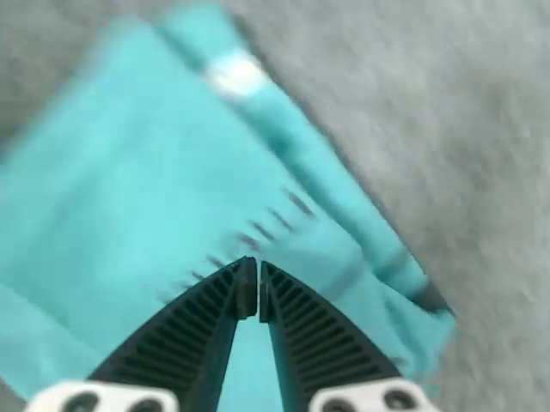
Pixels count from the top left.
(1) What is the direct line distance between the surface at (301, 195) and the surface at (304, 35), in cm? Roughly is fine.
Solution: Approximately 6 centimeters
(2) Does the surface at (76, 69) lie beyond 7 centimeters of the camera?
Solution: Yes
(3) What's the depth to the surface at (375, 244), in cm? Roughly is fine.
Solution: Approximately 16 centimeters
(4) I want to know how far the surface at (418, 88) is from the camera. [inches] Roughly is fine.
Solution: Approximately 6 inches
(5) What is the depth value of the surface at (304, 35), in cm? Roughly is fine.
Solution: Approximately 14 centimeters
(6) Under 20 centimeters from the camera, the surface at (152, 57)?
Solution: Yes
